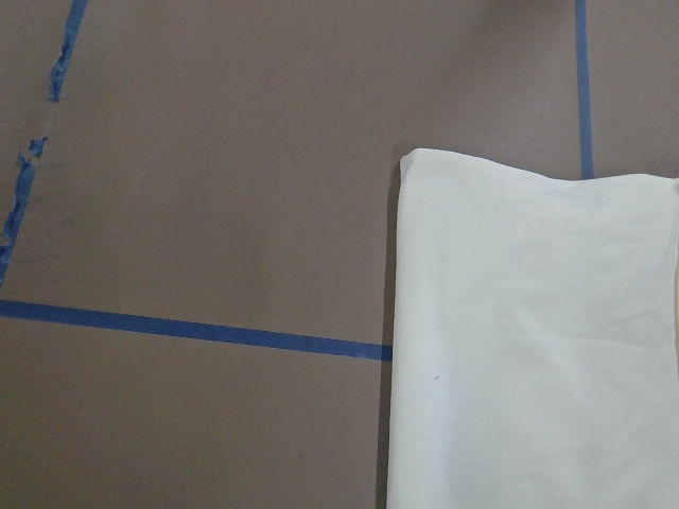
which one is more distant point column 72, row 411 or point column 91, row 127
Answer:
point column 91, row 127
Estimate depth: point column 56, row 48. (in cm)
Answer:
34.8
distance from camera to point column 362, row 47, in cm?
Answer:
38.3
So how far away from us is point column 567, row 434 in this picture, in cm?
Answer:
32.2
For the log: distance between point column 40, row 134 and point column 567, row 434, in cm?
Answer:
40.1
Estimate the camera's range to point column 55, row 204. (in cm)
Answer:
31.9
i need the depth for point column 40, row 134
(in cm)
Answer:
33.0
